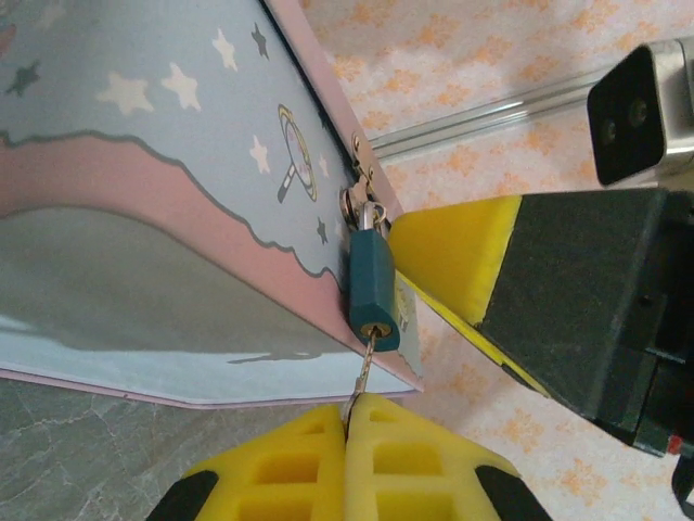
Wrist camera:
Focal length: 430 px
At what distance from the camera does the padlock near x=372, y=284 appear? 102 mm
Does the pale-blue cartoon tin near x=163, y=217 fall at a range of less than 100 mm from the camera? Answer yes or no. yes
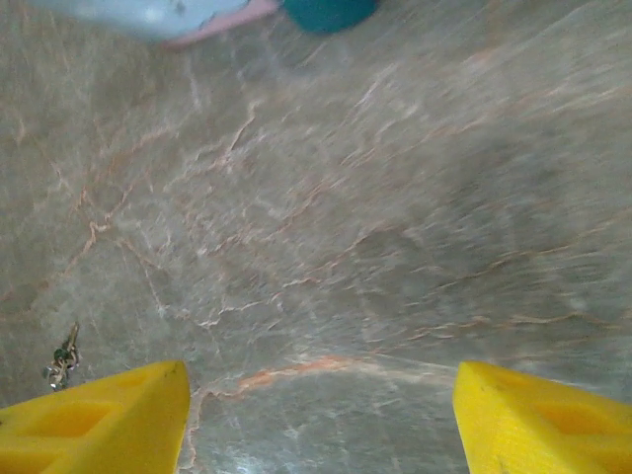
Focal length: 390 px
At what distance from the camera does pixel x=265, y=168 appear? 139 mm
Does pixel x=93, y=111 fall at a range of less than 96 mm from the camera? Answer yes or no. no
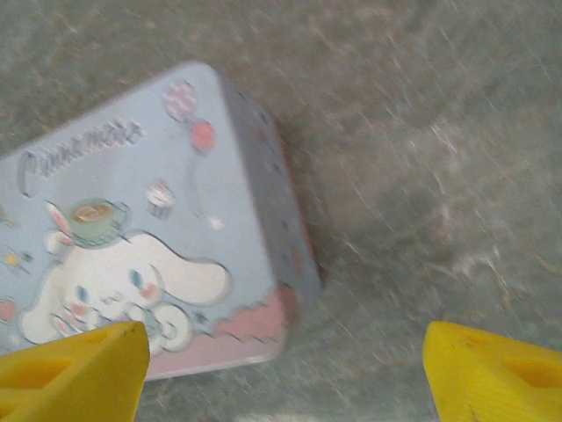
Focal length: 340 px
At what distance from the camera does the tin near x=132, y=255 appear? 158 mm
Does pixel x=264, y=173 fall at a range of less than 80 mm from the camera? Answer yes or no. no
